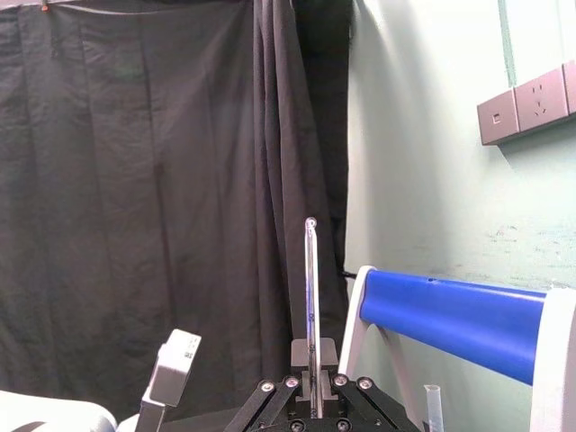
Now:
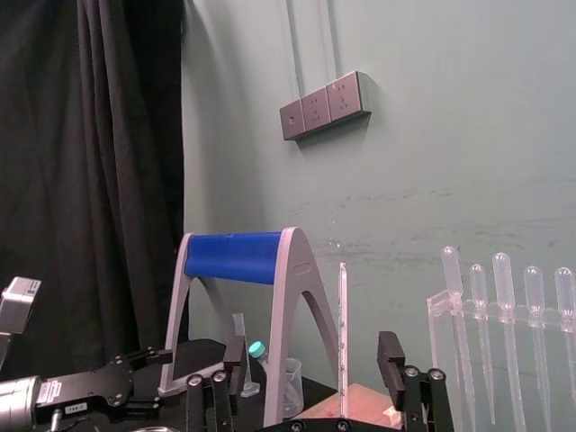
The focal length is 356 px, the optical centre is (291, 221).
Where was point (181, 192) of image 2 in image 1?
[344, 207]
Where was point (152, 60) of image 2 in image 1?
[319, 69]
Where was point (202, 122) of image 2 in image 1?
[368, 130]
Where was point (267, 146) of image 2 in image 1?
[454, 153]
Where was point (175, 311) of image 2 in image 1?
[347, 364]
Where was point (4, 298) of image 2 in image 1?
[159, 363]
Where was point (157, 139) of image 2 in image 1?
[321, 151]
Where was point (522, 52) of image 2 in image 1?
out of view
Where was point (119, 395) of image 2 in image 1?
out of view
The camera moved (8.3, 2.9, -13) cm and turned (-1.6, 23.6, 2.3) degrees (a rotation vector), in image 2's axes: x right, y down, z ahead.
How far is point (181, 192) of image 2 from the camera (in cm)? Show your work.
Match in image 1: (344, 207)
Lens distortion: small
With the camera's turn undone = (344, 207) rotated by (1.6, -23.6, -2.3) degrees = (194, 197)
Disparity in x = 194 - 181 = 13 px
Pixels from centre = 194 - 291 = -97 px
Depth = (focal length * move right - pixels from centre * move ahead) / disparity = (356 * 8.3 - (-97) * (-13)) / 13 = (2954.8 - 1261) / 13 = 1693.8 / 13 = 130.3 cm
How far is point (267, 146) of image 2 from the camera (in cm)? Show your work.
Match in image 1: (454, 153)
Lens distortion: small
With the camera's turn undone = (454, 153) rotated by (1.6, -23.6, -2.3) degrees = (295, 146)
Disparity in x = 295 - 267 = 28 px
Pixels from centre = 295 - 291 = 4 px
Depth = (focal length * move right - pixels from centre * move ahead) / disparity = (356 * 8.3 - 4 * (-13)) / 28 = (2954.8 - (-52)) / 28 = 3006.8 / 28 = 107.4 cm
